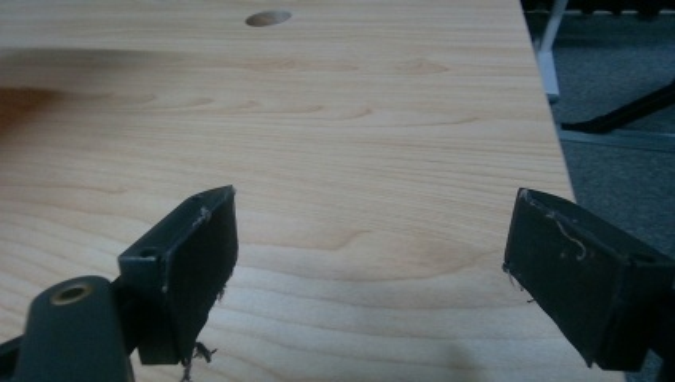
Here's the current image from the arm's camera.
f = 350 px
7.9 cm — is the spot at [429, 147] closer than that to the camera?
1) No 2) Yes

1) No

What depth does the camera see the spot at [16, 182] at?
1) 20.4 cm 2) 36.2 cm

1) 20.4 cm

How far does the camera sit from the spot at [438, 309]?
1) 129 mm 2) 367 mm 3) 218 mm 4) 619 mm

1) 129 mm

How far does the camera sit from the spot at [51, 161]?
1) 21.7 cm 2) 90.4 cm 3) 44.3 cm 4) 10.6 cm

1) 21.7 cm

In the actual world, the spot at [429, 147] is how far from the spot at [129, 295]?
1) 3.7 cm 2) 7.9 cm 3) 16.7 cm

3) 16.7 cm

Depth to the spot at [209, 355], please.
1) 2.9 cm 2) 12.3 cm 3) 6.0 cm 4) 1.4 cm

2) 12.3 cm

